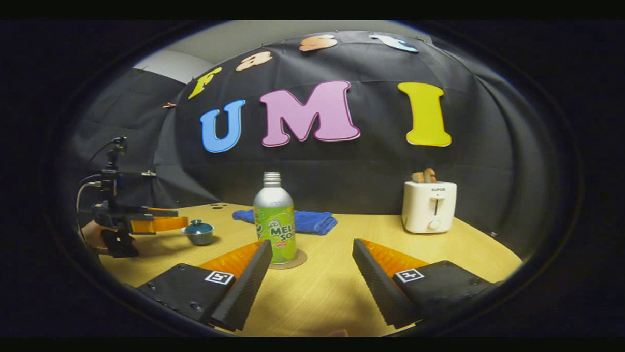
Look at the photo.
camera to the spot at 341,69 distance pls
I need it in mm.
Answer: 516 mm
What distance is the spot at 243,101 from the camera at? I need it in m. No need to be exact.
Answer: 0.67 m
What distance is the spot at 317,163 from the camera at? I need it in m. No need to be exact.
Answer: 0.60 m
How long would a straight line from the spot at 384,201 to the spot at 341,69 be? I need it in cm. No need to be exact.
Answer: 60 cm
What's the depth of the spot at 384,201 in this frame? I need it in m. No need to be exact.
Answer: 0.54 m
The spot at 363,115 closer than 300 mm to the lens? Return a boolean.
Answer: false
